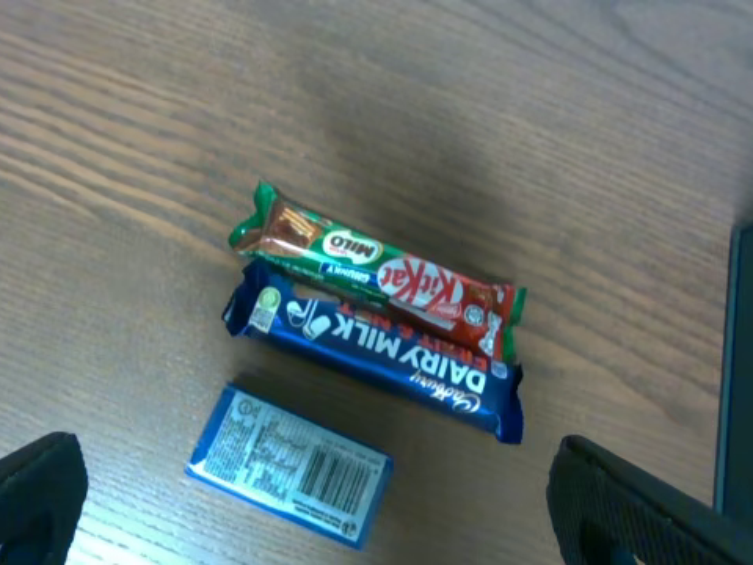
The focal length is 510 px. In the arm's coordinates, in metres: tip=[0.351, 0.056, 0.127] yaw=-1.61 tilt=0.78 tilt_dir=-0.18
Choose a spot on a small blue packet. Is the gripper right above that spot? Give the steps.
Small blue packet: pixel (275, 460)
Where the gripper would land: (270, 453)
Gap right in the image: about 0.002 m
Gap up in the image: about -0.003 m
Image right, in the arm's axes = (cos(yaw), sin(yaw)) = (cos(-1.61), sin(-1.61)) = (-0.039, -0.999)
Image up, in the arm's axes = (-sin(yaw), cos(yaw)) = (0.999, -0.039)
Move = gap right * image right + gap up * image up = 0.002 * (-0.039, -0.999) + (-0.003) * (0.999, -0.039) = (-0.003, -0.002) m
Goal = tip + move = (0.351, 0.056) + (-0.003, -0.002) = (0.348, 0.054) m
Length of the move = sqrt((-0.003)^2 + (-0.002)^2) = 0.004 m
Lined up (within 0.02 m)? 0.004 < 0.02, so yes
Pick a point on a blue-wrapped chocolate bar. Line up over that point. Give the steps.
Blue-wrapped chocolate bar: pixel (374, 347)
Where the gripper would land: (270, 453)
Gap right in the image: about 0.044 m
Gap up in the image: about 0.045 m
Image right, in the arm's axes = (cos(yaw), sin(yaw)) = (cos(-1.61), sin(-1.61)) = (-0.039, -0.999)
Image up, in the arm's axes = (-sin(yaw), cos(yaw)) = (0.999, -0.039)
Move = gap right * image right + gap up * image up = 0.044 * (-0.039, -0.999) + 0.045 * (0.999, -0.039) = (0.043, -0.046) m
Goal = tip + move = (0.351, 0.056) + (0.043, -0.046) = (0.394, 0.010) m
Length of the move = sqrt(0.043^2 + (-0.046)^2) = 0.063 m
Lined up before the move (within 0.02 m)? 0.063 >= 0.02, so no
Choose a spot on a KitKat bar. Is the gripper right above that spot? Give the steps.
KitKat bar: pixel (463, 308)
Where the gripper would land: (270, 453)
Gap right in the image: about 0.086 m
Gap up in the image: about 0.063 m
Image right, in the arm's axes = (cos(yaw), sin(yaw)) = (cos(-1.61), sin(-1.61)) = (-0.039, -0.999)
Image up, in the arm's axes = (-sin(yaw), cos(yaw)) = (0.999, -0.039)
Move = gap right * image right + gap up * image up = 0.086 * (-0.039, -0.999) + 0.063 * (0.999, -0.039) = (0.060, -0.088) m
Goal = tip + move = (0.351, 0.056) + (0.060, -0.088) = (0.411, -0.032) m
Length of the move = sqrt(0.060^2 + (-0.088)^2) = 0.107 m
Lined up (within 0.02 m)? 0.107 >= 0.02, so no
